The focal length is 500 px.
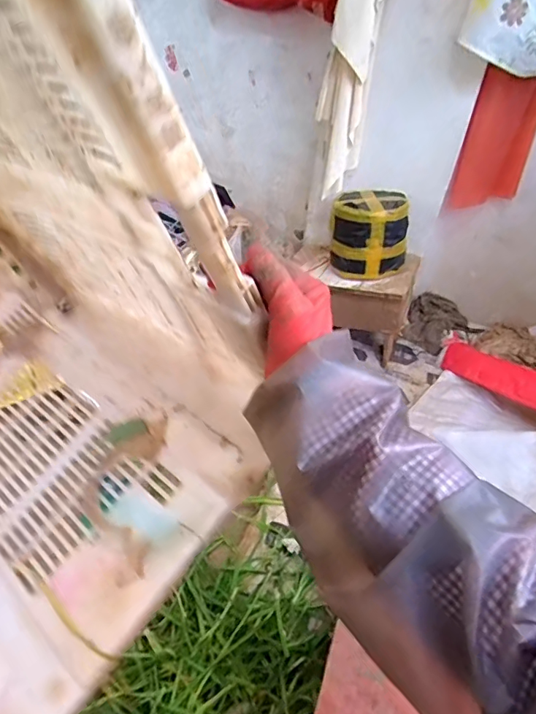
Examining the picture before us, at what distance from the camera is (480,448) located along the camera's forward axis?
4.503 ft

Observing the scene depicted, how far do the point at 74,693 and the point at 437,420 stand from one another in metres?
1.313

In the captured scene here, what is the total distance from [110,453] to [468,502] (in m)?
0.374

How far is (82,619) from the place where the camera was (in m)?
0.447

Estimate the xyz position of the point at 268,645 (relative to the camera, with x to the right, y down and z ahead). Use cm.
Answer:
(0.1, 50.5, 86.6)

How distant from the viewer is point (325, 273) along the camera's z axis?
1.651 meters

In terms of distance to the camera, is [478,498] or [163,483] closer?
[478,498]

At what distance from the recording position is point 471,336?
1.888 meters

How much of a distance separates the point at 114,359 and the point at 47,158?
10.80 inches

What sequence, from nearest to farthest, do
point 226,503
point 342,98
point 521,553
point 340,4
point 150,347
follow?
point 521,553 → point 226,503 → point 150,347 → point 340,4 → point 342,98

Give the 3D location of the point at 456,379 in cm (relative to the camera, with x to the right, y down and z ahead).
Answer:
(63.4, 7.8, 167.1)

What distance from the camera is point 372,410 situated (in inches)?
14.09

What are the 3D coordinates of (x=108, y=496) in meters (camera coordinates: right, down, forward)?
(-0.166, 0.145, 0.515)

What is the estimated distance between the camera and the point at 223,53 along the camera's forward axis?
73.06 inches

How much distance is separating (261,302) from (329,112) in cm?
137.6

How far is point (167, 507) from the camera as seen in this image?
1.610 ft

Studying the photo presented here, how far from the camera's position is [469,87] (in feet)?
4.877

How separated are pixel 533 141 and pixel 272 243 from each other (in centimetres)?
95.7

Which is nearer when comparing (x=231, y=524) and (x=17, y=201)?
(x=17, y=201)

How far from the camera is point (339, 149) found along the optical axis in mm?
1594

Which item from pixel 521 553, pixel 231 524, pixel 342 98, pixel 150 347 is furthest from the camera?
pixel 342 98

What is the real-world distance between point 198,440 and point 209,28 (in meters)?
1.847
